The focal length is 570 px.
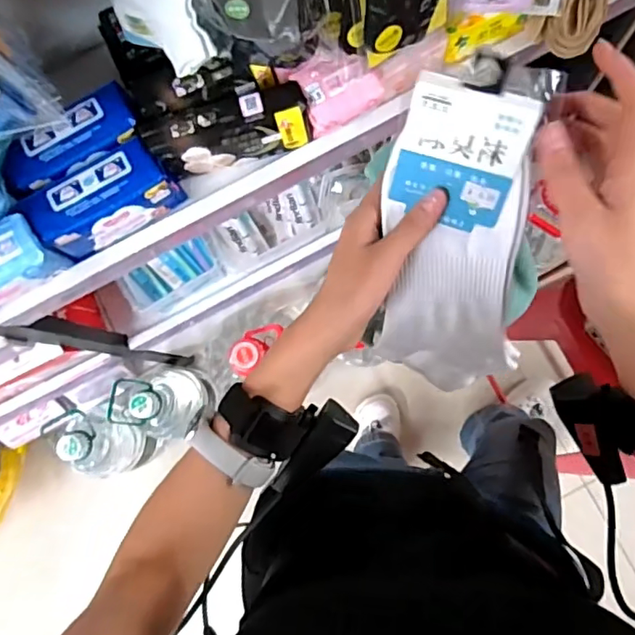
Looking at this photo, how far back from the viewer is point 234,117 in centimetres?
58.6

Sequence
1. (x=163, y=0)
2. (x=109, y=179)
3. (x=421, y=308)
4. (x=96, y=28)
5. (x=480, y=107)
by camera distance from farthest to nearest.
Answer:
1. (x=96, y=28)
2. (x=109, y=179)
3. (x=163, y=0)
4. (x=421, y=308)
5. (x=480, y=107)

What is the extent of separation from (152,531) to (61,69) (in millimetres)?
578

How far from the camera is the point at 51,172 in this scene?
0.616 metres

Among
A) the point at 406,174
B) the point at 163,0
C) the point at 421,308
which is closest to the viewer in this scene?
the point at 406,174

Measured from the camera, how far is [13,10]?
0.605 meters

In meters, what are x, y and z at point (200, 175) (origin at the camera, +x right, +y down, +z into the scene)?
(-0.136, -0.167, 0.668)

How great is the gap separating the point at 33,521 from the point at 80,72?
122.4cm

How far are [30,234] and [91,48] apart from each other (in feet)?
0.884

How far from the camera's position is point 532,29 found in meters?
0.633

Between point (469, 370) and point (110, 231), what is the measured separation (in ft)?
1.381

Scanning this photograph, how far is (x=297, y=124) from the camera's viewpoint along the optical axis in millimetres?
605

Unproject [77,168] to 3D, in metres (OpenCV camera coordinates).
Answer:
(-0.257, -0.160, 0.618)

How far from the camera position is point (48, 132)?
1.986 feet

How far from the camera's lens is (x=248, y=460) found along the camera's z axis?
369 millimetres

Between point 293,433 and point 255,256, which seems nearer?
point 293,433

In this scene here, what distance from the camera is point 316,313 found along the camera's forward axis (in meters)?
0.357

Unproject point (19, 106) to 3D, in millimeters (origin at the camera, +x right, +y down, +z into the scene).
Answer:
(-242, -173, 472)

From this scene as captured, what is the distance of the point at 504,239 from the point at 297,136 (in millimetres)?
342

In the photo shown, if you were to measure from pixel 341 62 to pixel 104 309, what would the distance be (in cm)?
69.4

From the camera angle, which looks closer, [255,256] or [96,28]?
[96,28]

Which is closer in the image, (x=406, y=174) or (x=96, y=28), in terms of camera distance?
(x=406, y=174)

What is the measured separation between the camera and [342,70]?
0.590m
